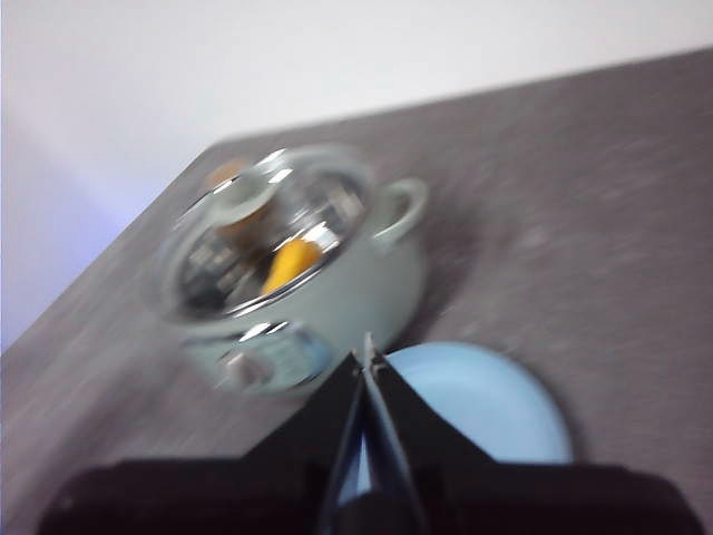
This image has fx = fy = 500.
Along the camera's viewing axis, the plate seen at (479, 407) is 39 cm out.
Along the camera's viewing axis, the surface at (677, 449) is 32 cm out.
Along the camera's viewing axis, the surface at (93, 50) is 100 cm out.
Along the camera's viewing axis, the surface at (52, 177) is 123 cm out.
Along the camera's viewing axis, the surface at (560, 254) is 48 cm out.
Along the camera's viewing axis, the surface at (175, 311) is 44 cm out.
